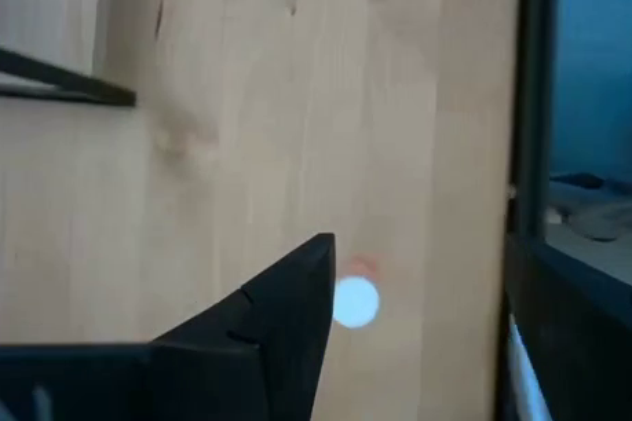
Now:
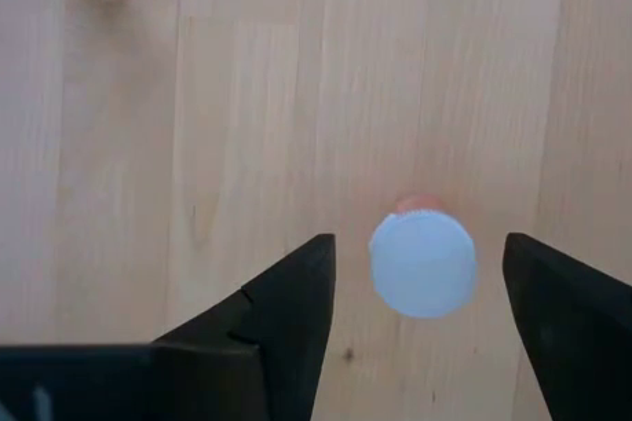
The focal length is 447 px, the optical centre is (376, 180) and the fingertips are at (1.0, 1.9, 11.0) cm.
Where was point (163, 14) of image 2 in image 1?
[205, 158]
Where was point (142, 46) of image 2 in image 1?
[194, 180]
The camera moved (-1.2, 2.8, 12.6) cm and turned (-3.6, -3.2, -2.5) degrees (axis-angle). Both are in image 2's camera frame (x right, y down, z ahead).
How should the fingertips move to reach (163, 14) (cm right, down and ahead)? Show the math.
In image 1: (205, 158)
Lens distortion: small
With the camera's turn undone = (205, 158) rotated by (3.6, 3.2, 2.5) degrees = (234, 124)
Parallax in y = 124 − 14 = 110 px
Pixels from centre = 124 − 180 = -56 px
Depth = (focal length × move down − pixels from centre × move ahead) / parallax = (447 × 2.8 − (-56) × 12.6) / 110 = (1251.6 − (-705.6)) / 110 = 1957.2 / 110 = 17.8 cm
Right of the camera = (x − centre x) × depth / focal length = (163 − 376) × 17.8 / 447 = -8.5 cm
Down from the camera = (y − centre y) × depth / focal length = (14 − 180) × 17.8 / 447 = -6.6 cm
From the fingertips = (right, down, depth) − fingertips = (-8.5, -6.6, 17.8) − (1.0, 1.9, 11.0) = (-9.5, -8.5, 6.8) cm
Between the fingers? no
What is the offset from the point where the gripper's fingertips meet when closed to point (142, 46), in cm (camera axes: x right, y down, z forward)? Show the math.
In image 1: (194, 180)
Lens distortion: small
With the camera's turn undone = (194, 180) rotated by (3.6, 3.2, 2.5) degrees = (223, 145)
Parallax in y = 145 − 46 = 99 px
Pixels from centre = 145 − 180 = -35 px
Depth = (focal length × move down − pixels from centre × move ahead) / parallax = (447 × 2.8 − (-35) × 12.6) / 99 = (1251.6 − (-441)) / 99 = 1692.6 / 99 = 17.1 cm
Right of the camera ≈ -9.1 cm
Down from the camera ≈ -5.2 cm
From the fingertips = (right, down, depth) − fingertips = (-9.1, -5.2, 17.1) − (1.0, 1.9, 11.0) = (-10.1, -7.1, 6.1) cm
Between the fingers? no
